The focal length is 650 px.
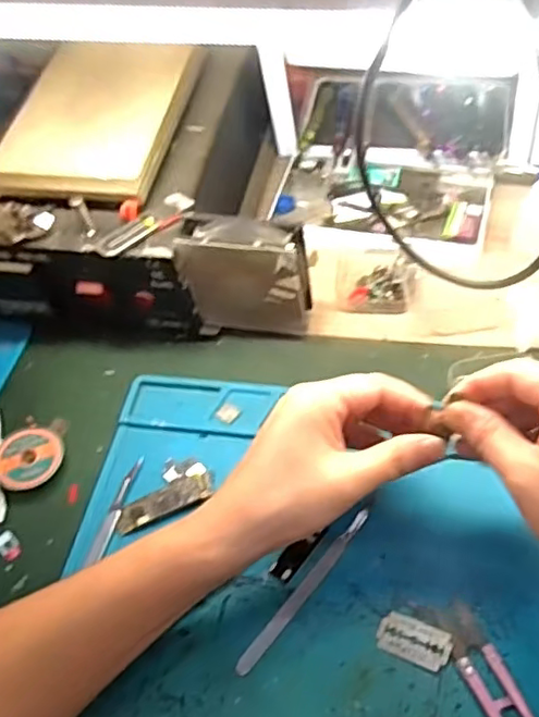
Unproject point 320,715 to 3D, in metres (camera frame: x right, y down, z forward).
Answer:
(0.027, 0.195, 0.331)

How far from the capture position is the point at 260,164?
60.6 cm

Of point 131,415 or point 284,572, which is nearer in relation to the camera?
point 284,572

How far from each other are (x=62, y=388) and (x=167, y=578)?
22.1cm

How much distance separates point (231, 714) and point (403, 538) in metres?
0.140

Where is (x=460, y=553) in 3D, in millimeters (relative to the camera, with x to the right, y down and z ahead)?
(114, 117, 367)

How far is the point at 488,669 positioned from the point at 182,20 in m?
0.471

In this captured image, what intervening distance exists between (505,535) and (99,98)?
16.56 inches

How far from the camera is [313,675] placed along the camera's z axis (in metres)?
0.345

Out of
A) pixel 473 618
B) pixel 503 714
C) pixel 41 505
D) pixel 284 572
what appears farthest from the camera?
pixel 41 505

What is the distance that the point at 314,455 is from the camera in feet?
1.090

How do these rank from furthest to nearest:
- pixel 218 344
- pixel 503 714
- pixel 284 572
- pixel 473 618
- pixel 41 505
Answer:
pixel 218 344 → pixel 41 505 → pixel 284 572 → pixel 473 618 → pixel 503 714

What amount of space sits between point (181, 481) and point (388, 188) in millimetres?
309

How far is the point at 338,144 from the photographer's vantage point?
58.2 cm

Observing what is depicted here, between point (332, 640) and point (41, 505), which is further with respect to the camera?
point (41, 505)

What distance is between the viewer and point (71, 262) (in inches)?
18.32

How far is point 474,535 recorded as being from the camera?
1.214ft

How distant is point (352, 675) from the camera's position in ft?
1.115

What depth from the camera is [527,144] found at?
542mm

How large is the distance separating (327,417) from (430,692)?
162 millimetres

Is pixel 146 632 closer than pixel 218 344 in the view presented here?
Yes

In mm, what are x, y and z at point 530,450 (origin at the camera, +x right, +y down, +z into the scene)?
(126, 44, 296)

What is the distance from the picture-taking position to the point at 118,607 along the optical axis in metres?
0.318
